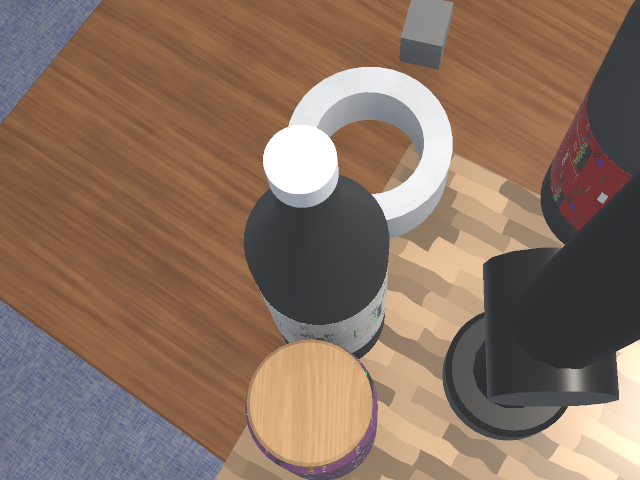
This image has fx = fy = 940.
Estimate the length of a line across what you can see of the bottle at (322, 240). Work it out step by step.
Actual size ~ 7.4 cm
Endpoints: (244, 236), (388, 245)
Size in the image = sqrt((388 - 244)**2 + (245 - 236)**2) = 144 px
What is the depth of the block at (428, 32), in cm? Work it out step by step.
Actual size ~ 3.1 cm
Endpoints: (404, 27), (446, 36)
Size in the image = sqrt((446 - 404)**2 + (36 - 27)**2) = 43 px
Distance = focal length * actual size / size in the image = 940 * 3.1 / 43 = 67.8 cm
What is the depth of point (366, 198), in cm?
47.9
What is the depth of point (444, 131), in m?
0.651
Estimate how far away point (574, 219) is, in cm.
62.6
